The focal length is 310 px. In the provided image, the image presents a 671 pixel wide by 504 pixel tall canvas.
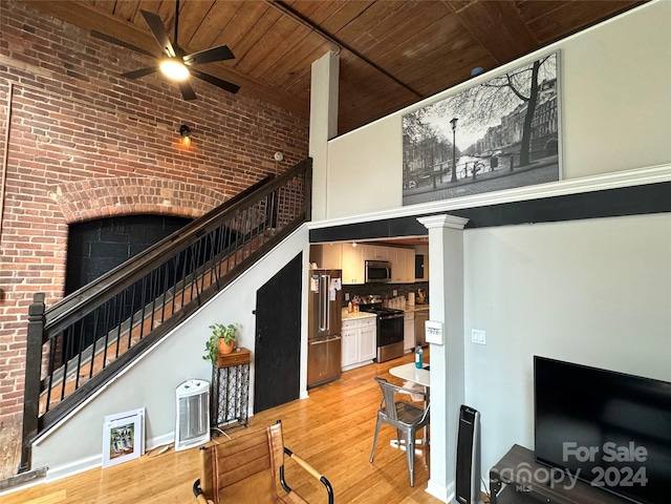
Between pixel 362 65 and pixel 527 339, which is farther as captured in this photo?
pixel 362 65

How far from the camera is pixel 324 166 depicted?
4426 mm

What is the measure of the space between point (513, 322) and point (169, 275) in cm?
447

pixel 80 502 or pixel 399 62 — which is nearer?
pixel 80 502

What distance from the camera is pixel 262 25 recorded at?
389 cm

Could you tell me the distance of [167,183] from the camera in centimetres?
441

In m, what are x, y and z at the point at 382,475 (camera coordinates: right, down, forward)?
(0.42, 2.02, 2.81)

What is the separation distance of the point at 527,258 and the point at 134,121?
493 cm

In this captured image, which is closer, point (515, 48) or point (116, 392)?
point (116, 392)

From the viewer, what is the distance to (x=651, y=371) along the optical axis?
1.94 meters

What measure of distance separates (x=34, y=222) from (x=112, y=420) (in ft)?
7.65

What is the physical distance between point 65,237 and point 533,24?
6160 mm

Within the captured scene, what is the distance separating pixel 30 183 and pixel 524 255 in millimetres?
5042

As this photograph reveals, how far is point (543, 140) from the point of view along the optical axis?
7.97 feet

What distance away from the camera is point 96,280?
10.00ft

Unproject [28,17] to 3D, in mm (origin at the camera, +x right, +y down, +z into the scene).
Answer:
(-3442, -2630, 3480)

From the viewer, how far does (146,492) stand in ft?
8.31

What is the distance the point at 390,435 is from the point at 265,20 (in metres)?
5.14

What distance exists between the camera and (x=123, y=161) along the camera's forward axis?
4070 mm

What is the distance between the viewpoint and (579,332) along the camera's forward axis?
2.24m

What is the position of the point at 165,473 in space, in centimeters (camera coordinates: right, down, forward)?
(-153, 199, 279)

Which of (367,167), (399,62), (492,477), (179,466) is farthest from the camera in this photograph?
(399,62)

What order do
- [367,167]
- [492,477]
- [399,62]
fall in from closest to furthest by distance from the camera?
[492,477], [367,167], [399,62]
